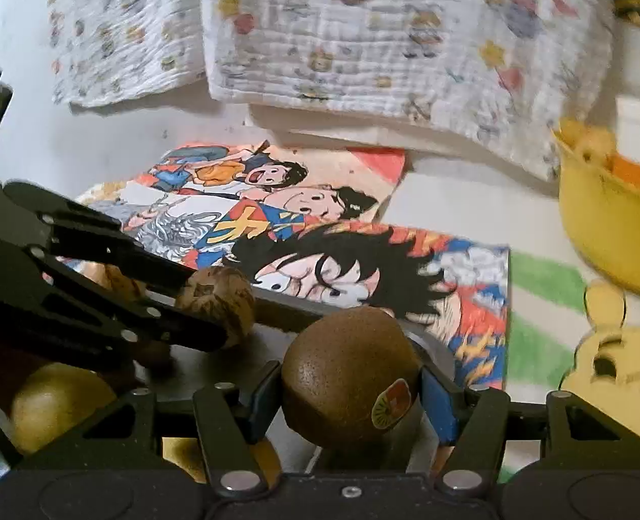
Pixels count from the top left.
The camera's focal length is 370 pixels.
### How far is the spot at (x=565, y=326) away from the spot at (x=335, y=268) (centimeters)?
Looks like 17.6 centimeters.

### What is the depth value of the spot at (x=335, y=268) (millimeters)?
Estimated at 288 millimeters.

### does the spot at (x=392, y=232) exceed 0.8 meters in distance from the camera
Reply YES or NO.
NO

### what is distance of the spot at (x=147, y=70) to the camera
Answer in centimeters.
51.4 centimeters.

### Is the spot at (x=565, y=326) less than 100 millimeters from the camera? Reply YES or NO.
NO

